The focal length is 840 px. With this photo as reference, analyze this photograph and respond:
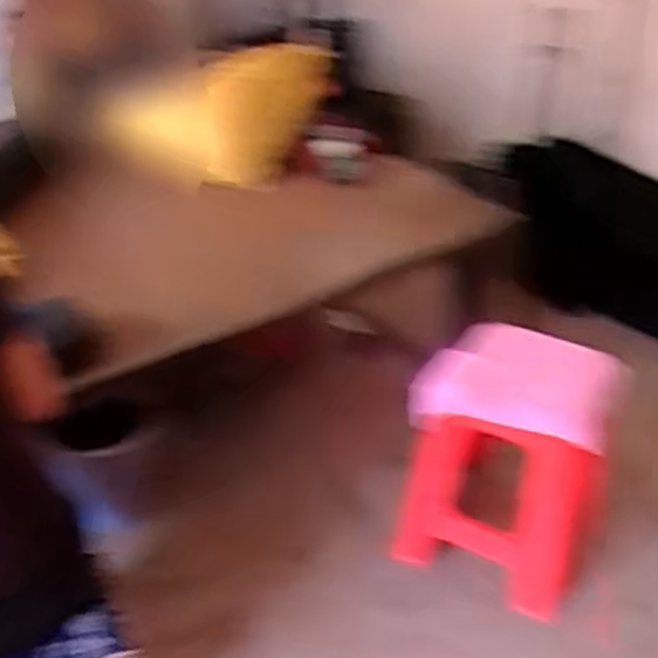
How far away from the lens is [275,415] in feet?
6.33

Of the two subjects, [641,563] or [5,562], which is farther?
[641,563]

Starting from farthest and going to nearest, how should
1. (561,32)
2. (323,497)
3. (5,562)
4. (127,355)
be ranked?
1. (561,32)
2. (323,497)
3. (127,355)
4. (5,562)

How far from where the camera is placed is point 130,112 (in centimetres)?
241.2

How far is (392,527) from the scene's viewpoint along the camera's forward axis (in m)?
1.75

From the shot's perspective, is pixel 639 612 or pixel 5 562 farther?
pixel 639 612

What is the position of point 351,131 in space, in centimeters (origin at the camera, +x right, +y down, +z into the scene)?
(6.2, -48.4, 212.1)

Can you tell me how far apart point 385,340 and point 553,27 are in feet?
3.50

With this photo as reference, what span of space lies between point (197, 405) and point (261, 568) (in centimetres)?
39.7

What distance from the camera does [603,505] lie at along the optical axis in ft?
5.77

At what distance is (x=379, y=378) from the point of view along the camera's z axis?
2081mm

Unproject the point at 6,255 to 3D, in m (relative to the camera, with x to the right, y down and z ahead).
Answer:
(-0.571, -0.125, 1.568)

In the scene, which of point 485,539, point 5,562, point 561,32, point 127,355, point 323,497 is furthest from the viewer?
point 561,32

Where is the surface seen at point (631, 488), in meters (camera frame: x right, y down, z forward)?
(0.684, 0.362, 1.818)

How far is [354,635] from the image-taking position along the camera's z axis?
156.1 cm

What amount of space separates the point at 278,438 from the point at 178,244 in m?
0.49

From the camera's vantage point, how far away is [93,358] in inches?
53.00

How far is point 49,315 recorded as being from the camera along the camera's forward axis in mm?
1362

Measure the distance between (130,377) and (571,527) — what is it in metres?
0.96

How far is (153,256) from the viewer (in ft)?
6.29

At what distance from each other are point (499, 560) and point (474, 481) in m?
0.27

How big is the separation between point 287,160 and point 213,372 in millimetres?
536
